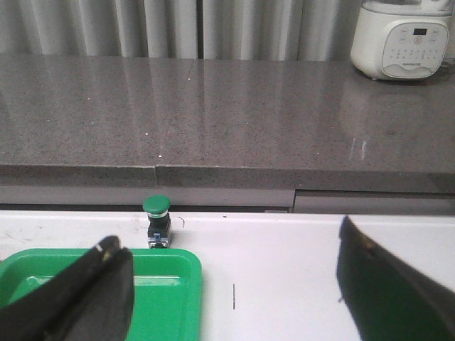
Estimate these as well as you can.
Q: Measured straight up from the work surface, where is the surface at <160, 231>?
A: 0.033 metres.
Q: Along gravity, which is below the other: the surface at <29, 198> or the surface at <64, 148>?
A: The surface at <29, 198>.
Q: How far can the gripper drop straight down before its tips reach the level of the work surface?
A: 0.296 metres.
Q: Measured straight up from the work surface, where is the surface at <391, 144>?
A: 0.093 metres.
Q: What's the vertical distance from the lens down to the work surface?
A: 0.383 metres.
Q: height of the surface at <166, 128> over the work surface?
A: 0.094 metres.
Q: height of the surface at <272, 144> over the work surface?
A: 0.094 metres.
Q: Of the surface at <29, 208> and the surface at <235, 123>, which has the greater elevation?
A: The surface at <235, 123>.
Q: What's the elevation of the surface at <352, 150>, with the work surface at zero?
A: 0.094 metres.
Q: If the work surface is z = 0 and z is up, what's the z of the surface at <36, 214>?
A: 0.000 metres.
